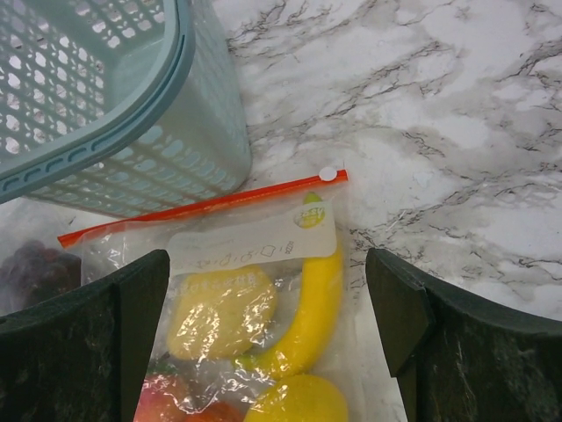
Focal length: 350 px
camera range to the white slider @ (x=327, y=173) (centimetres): 31.8
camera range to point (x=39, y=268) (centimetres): 31.3
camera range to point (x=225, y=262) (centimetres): 26.0
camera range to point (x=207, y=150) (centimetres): 25.7
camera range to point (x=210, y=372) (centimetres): 24.3
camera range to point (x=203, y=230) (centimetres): 30.3
